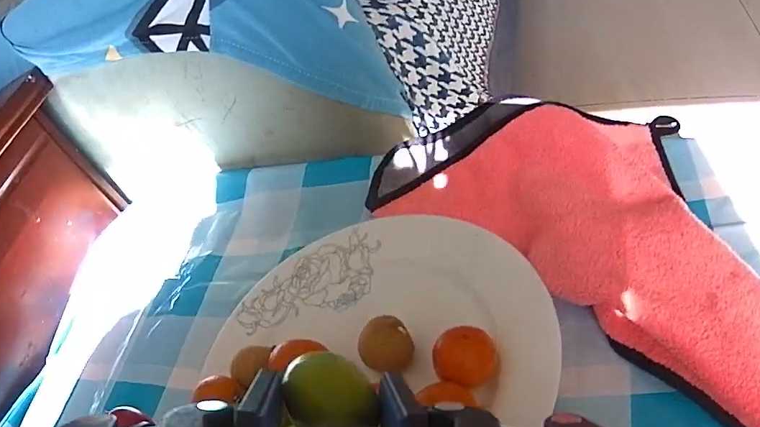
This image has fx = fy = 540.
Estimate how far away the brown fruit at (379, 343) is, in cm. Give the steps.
Actual size ~ 2.9 cm
Endpoints: (357, 343), (413, 343)
Size in the image = 413 - 357 = 56 px
Distance = focal length * actual size / size in the image = 540 * 2.9 / 56 = 28.0 cm
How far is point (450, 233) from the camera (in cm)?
30.5
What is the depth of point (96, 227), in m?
0.524
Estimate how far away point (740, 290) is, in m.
0.176
